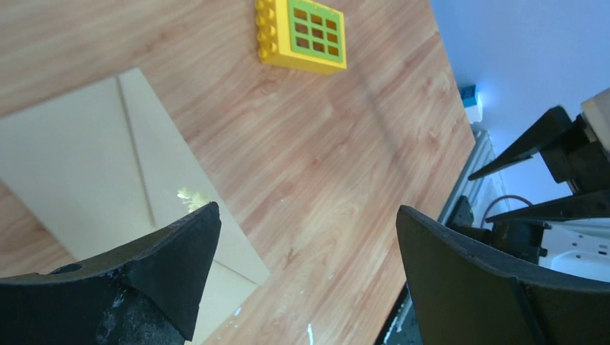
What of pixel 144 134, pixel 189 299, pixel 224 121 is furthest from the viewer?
pixel 224 121

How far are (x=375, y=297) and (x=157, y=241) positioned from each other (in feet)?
1.295

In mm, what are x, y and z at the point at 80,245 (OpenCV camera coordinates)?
(-160, 49, 214)

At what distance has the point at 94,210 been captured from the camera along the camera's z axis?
219 mm

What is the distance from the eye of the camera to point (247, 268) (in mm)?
300

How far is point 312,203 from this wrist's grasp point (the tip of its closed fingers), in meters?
0.210

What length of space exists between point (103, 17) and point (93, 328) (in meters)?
0.243

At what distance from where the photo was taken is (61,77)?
0.683ft

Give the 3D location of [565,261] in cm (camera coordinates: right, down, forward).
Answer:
(35.9, 12.1, 43.1)

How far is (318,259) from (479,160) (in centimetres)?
52.0

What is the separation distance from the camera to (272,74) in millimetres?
325

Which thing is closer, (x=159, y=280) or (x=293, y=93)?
(x=159, y=280)

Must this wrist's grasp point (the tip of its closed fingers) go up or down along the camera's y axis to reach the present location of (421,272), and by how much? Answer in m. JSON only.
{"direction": "down", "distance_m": 0.019}

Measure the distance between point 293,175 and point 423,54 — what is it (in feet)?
1.184

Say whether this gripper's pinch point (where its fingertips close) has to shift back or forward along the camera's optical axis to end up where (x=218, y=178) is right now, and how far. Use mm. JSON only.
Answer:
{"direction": "forward", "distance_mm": 133}

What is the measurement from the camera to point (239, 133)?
0.299m

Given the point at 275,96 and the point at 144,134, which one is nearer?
the point at 144,134

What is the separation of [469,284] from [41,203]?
24.8cm

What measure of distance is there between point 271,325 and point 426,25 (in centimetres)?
54.2

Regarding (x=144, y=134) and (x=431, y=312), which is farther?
(x=144, y=134)

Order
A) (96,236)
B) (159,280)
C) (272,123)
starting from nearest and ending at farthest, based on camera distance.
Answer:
(159,280) < (96,236) < (272,123)

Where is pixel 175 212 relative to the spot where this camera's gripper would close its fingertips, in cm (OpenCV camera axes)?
(-11.1, 1.3, 10.7)

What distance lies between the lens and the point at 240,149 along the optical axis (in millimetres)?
298

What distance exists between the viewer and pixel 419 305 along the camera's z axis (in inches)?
4.63

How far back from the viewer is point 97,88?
22.2 cm

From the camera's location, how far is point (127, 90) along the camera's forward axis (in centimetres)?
23.5

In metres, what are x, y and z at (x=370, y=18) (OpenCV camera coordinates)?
(0.085, -0.224, 0.440)
